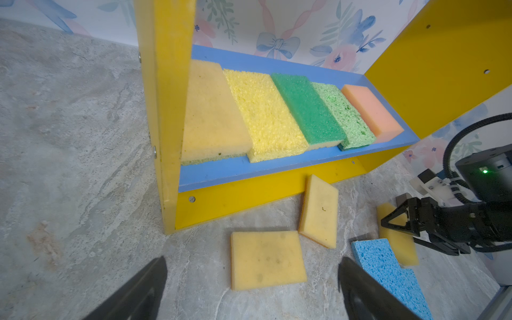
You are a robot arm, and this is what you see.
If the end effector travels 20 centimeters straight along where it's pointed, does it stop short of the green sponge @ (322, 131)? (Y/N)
N

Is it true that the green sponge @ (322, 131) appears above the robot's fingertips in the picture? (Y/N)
Y.

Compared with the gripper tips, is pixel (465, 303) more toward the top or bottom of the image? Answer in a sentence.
Pixel (465, 303) is nearer the bottom of the image than the gripper tips.

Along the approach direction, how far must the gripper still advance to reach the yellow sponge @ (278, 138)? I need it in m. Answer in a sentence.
In the pointing direction, the distance still to close between the jaws and the yellow sponge @ (278, 138) is 0.126 meters.

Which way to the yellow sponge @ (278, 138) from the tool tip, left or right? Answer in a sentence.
Relative to the end effector, the yellow sponge @ (278, 138) falls on the right.

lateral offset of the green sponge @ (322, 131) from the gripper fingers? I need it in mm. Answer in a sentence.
The lateral move that lines the hand up with the green sponge @ (322, 131) is 92 millimeters to the right.

